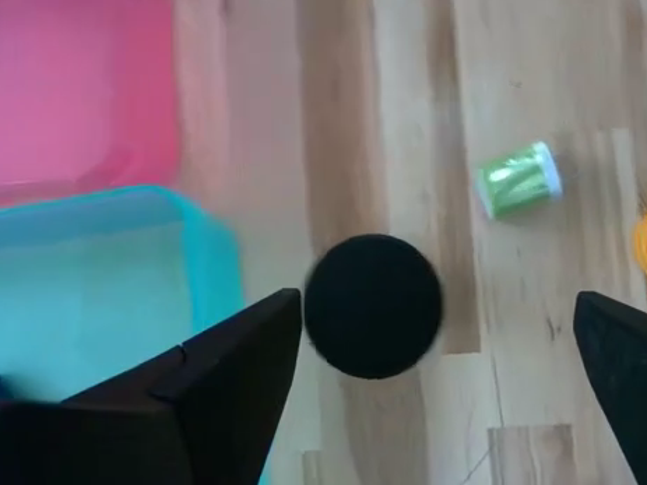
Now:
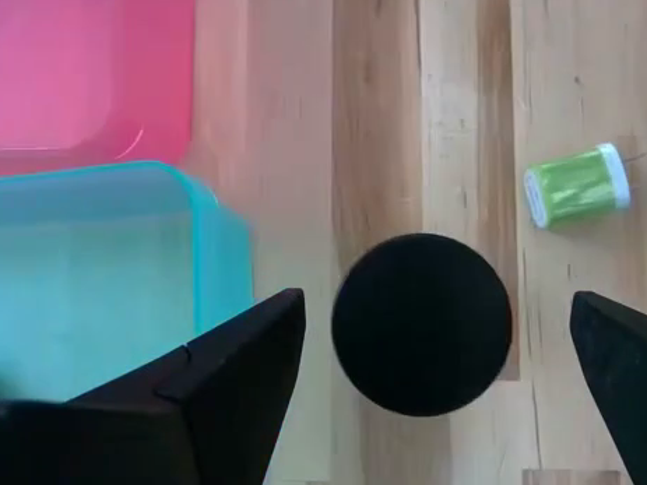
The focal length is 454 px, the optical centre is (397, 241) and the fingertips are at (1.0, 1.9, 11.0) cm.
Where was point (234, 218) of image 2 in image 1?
[221, 228]
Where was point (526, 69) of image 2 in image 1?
[471, 79]
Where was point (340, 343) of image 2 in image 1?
[312, 329]
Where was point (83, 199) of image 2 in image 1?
[85, 220]
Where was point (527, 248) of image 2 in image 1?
[481, 235]
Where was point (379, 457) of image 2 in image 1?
[362, 421]
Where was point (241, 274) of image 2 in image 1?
[231, 277]
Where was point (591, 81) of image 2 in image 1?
[529, 86]
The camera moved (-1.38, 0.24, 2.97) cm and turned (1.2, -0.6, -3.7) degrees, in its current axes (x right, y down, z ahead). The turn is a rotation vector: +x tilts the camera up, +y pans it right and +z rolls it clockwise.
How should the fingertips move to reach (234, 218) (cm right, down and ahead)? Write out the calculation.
Match in image 1: (221, 228)
Lens distortion: small
Corrected for the turn = (221, 228) rotated by (-1.2, 0.6, 3.7) degrees = (227, 226)
Shift in y = 226 - 218 = 8 px, too small to triangulate
Depth by eye ≈ 21.5 cm
Right of the camera = (x - centre x) × depth / focal length = (234 - 397) × 21.5 / 454 = -7.7 cm
Down from the camera = (y - centre y) × depth / focal length = (218 - 241) × 21.5 / 454 = -1.1 cm
From the fingertips = (right, down, depth) - fingertips = (-7.7, -1.1, 21.5) - (1.0, 1.9, 11.0) = (-8.7, -3.0, 10.5) cm
Would the fingertips close on that exact spot? no
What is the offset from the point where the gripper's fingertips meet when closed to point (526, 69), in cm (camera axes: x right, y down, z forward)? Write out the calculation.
Match in image 1: (471, 79)
Lens distortion: small
Corrected for the turn = (471, 79) rotated by (-1.2, 0.6, 3.7) degrees = (485, 95)
Shift in x = 485 - 526 = -41 px
Pixels from centre = 485 - 397 = 88 px
Depth = (focal length × move right - pixels from centre × move ahead) / shift = (454 × (-1.38) - 88 × 2.97) / (-41) = (-626.52 - 261.36) / (-41) = -887.88 / (-41) = 21.7 cm
Right of the camera = (x - centre x) × depth / focal length = (526 - 397) × 21.7 / 454 = 6.2 cm
Down from the camera = (y - centre y) × depth / focal length = (69 - 241) × 21.7 / 454 = -8.2 cm
From the fingertips = (right, down, depth) - fingertips = (6.2, -8.2, 21.7) - (1.0, 1.9, 11.0) = (5.2, -10.1, 10.7) cm
Would the fingertips close on that exact spot? no
